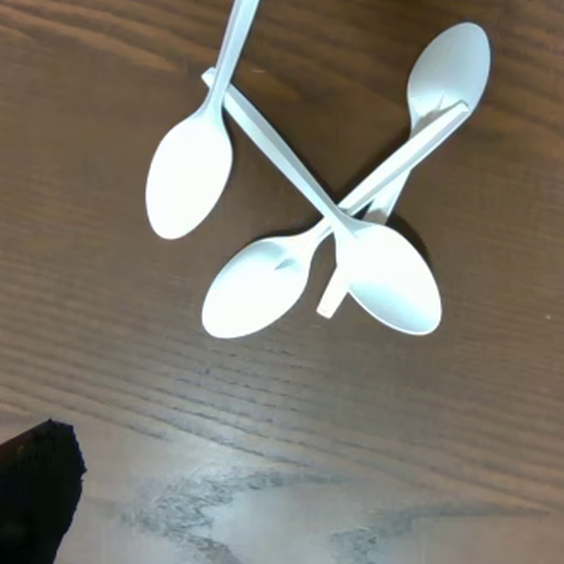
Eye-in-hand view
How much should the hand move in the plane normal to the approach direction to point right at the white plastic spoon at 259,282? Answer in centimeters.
left by 3.6, down by 5.9
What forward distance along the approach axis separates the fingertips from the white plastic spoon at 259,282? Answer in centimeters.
16.8
